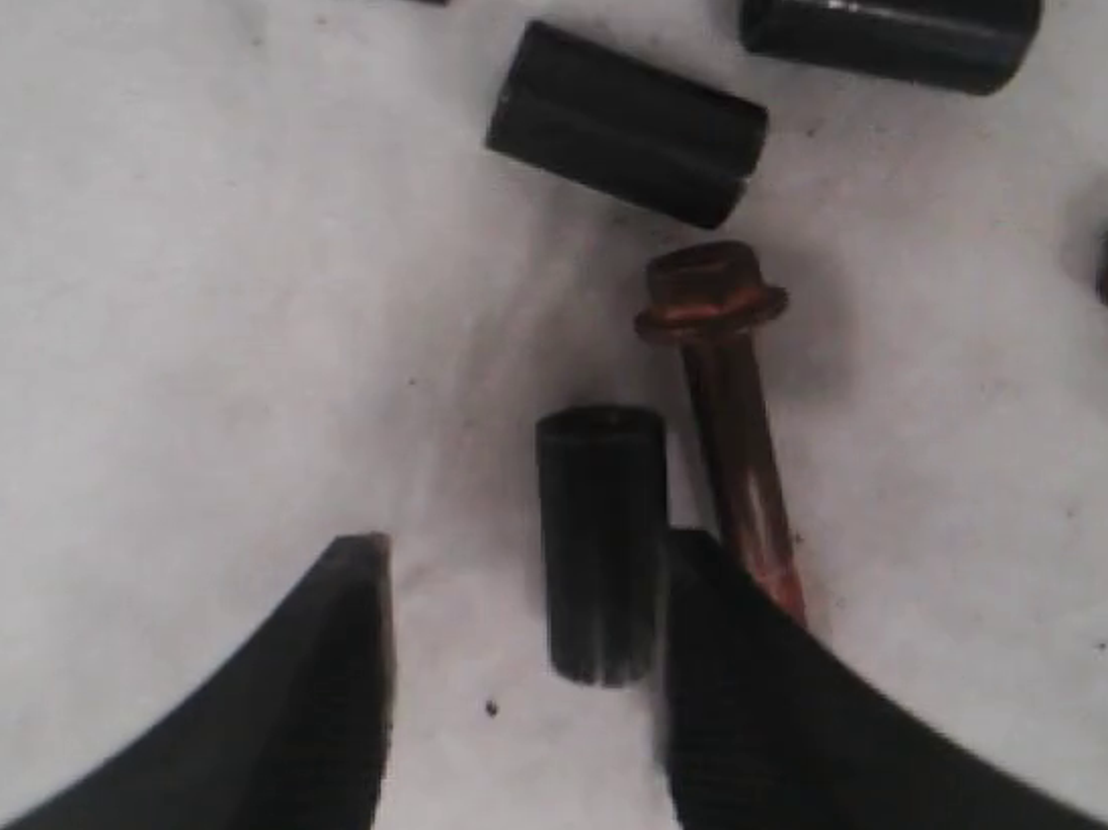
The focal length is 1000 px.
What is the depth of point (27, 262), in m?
0.135
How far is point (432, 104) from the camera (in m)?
0.136
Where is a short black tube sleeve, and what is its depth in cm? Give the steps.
Pixel: (604, 539)
Endpoints: (598, 405), (611, 686)
Size in pixels = √((611 − 598)² + (686 − 405)²) = 281 px
True size ≈ 3.7 cm
Depth = focal length × true size / size in pixels = 1000 × 3.7 / 281 = 13.2 cm
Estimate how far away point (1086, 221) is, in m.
0.143
